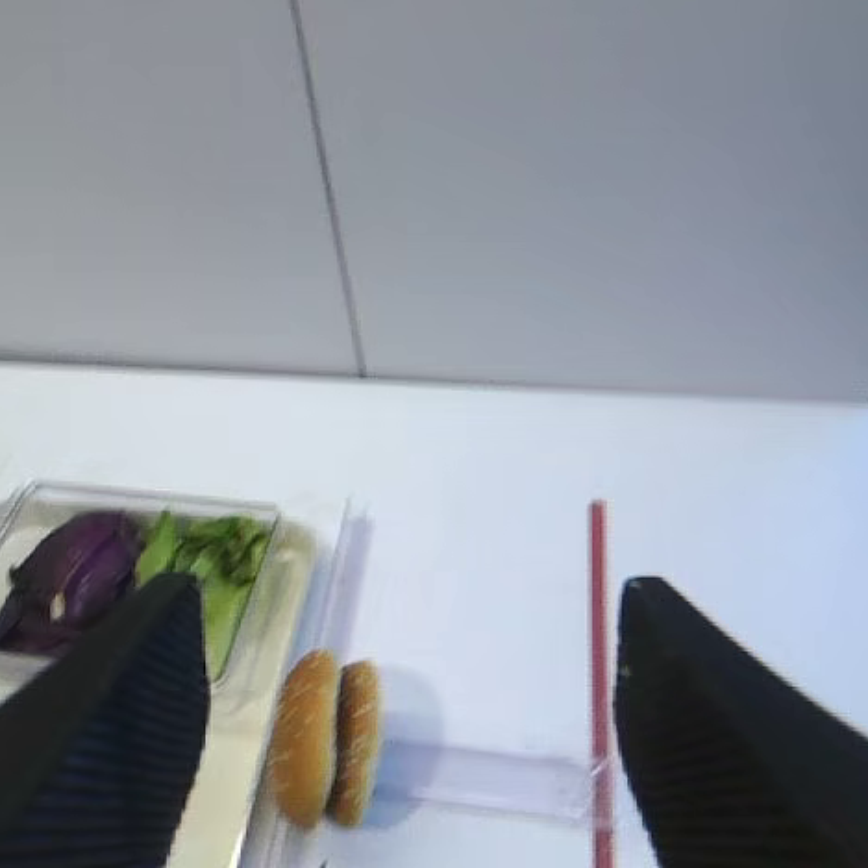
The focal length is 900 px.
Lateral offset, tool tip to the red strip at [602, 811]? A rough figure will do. Right 11 cm
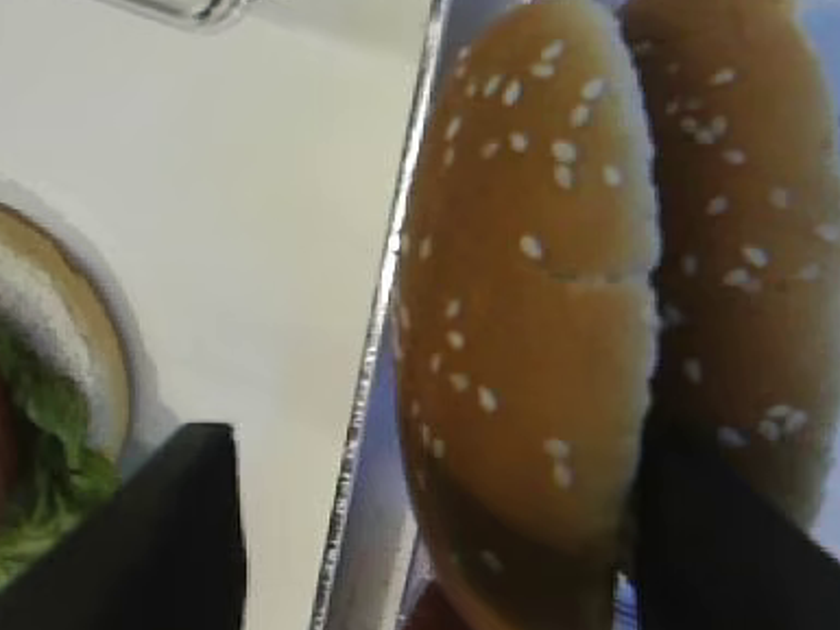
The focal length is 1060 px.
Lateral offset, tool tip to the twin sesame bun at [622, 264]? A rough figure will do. Right 2 cm
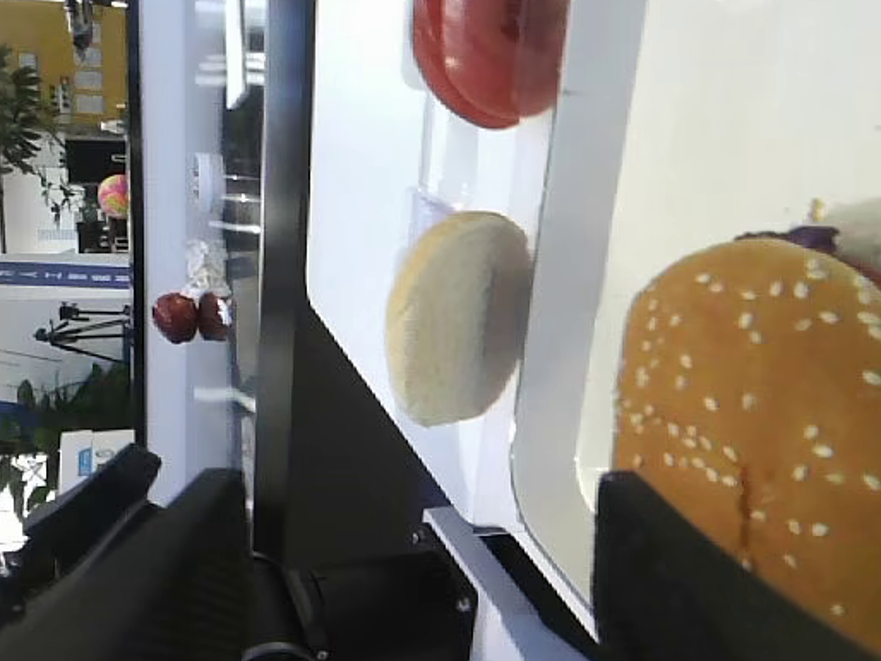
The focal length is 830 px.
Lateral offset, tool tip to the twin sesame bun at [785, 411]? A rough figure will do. Right 6 cm
